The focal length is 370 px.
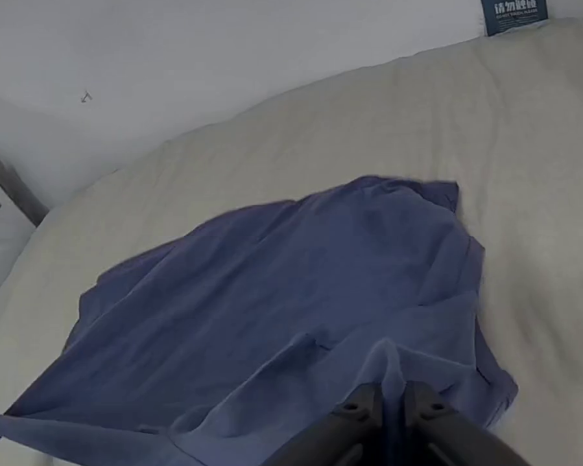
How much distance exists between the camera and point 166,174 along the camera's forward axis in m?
0.87

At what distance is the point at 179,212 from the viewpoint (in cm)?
67.9

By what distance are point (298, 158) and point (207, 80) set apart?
1.841 feet

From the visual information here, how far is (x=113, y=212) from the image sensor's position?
2.856 feet

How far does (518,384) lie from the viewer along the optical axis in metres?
0.23

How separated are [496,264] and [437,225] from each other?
69mm

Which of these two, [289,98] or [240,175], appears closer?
[240,175]

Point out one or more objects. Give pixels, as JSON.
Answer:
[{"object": "cloth", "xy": [281, 312]}]

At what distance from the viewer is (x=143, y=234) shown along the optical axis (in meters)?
0.69

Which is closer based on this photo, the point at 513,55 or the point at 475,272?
the point at 475,272

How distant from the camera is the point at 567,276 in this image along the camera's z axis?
25.6cm

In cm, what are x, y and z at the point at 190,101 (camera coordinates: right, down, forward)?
(-31.8, -38.5, 105.5)

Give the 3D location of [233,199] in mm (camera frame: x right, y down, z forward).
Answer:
(-98, -54, 612)

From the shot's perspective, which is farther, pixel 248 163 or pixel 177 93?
pixel 177 93

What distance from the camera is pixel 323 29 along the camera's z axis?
853 millimetres

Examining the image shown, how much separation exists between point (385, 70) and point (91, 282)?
29.81 inches

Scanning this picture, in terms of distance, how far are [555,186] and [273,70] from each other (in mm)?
817

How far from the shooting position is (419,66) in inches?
27.27
